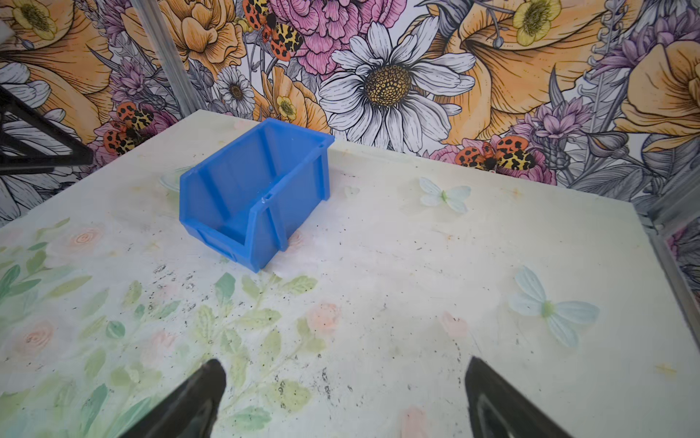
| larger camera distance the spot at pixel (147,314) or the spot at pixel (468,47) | The spot at pixel (468,47). |
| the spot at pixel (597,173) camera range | 49 centimetres. |
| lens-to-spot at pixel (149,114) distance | 71 centimetres. |
